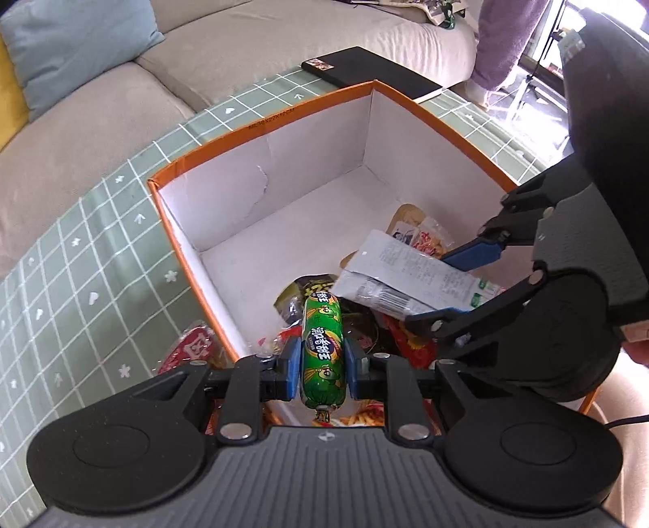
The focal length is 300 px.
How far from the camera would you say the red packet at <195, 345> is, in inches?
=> 9.4 inches
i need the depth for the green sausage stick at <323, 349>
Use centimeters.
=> 13.9 centimeters
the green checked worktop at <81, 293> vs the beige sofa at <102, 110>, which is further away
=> the beige sofa
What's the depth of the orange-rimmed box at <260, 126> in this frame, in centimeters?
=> 20.6 centimeters
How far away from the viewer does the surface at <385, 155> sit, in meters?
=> 0.291 meters
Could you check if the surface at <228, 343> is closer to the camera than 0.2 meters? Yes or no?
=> yes
